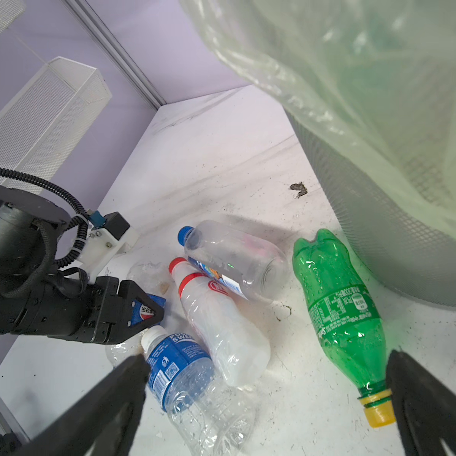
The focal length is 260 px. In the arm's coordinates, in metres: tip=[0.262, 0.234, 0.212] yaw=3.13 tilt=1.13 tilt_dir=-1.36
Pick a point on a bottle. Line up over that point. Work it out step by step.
Bottle: pixel (342, 312)
Where the gripper would land: (355, 398)
Offset right in the image ≈ 0.011 m, ignoring height (the point only appears left of the landing spot because of the viewpoint)
Offset up in the image ≈ 0.056 m
Image right, in the arm's axes = (cos(yaw), sin(yaw)) = (cos(3.13), sin(3.13)) = (-1.000, 0.012)
Image up, in the arm's axes = (-sin(yaw), cos(yaw)) = (-0.012, -1.000)
Move = offset right * image right + offset up * image up = 0.011 * (-1.000, 0.012) + 0.056 * (-0.012, -1.000) = (-0.012, -0.056) m
New position = tip + move = (0.262, 0.234) + (-0.012, -0.056) = (0.250, 0.178) m
Length of the move = sqrt((-0.012)^2 + (-0.056)^2) = 0.057 m
Lined up before the move (within 0.02 m)? 0.057 >= 0.02, so no
